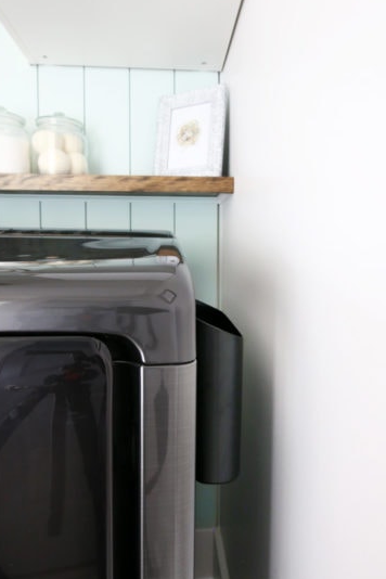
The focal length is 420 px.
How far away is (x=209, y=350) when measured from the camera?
561 millimetres

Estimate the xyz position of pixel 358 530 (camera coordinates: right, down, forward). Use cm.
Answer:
(14, 21, 36)

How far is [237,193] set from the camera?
937 millimetres

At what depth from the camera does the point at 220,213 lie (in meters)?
1.21

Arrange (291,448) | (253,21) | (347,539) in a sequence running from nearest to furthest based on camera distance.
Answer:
(347,539), (291,448), (253,21)

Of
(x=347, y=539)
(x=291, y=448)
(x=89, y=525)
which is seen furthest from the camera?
(x=291, y=448)

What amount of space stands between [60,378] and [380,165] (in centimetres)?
36

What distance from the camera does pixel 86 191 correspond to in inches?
37.8

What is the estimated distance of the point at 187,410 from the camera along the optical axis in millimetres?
461

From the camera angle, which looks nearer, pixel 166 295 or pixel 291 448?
pixel 166 295

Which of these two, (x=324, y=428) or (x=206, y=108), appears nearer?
(x=324, y=428)

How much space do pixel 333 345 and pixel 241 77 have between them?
0.69 metres

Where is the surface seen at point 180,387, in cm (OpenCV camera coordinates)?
(-1, 11, 45)

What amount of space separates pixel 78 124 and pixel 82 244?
2.01 feet

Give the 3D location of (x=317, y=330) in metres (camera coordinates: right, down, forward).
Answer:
(0.13, 0.04, 0.45)

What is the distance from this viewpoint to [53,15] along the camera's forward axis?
0.90m

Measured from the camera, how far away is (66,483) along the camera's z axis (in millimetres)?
454

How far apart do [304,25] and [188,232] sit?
77 cm

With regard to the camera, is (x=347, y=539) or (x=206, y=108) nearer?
(x=347, y=539)

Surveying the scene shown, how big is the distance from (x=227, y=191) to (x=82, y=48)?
0.52 meters

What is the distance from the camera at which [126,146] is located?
3.87ft

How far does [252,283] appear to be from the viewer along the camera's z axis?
0.78m

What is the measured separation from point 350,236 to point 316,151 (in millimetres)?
125
